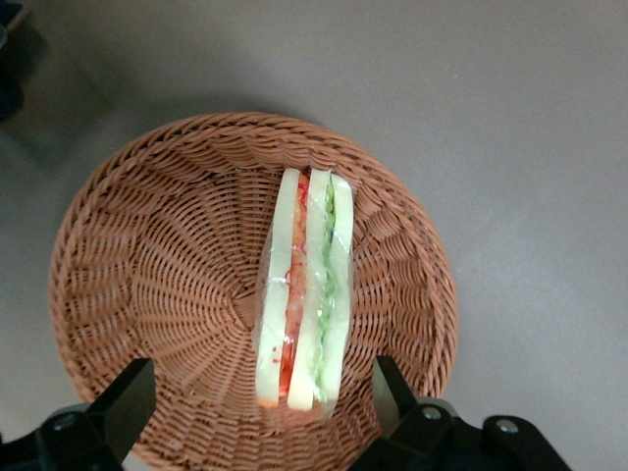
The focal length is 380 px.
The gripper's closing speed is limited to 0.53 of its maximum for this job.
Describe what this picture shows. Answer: A wrapped sandwich lies in a round woven basket on a plain grey surface, with black gripper fingers reaching in from the bottom of the view.
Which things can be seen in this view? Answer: A woven basket, a wrapped sandwich, a grey surface and black gripper fingers are in view.
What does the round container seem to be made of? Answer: It seems to be made of woven wicker or a similar material.
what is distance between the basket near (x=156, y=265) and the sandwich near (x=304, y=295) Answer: The estimated distance from the sandwich near (x=304, y=295) to the basket near (x=156, y=265) is 158 millimeters.
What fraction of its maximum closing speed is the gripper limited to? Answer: 0.53 of maximum
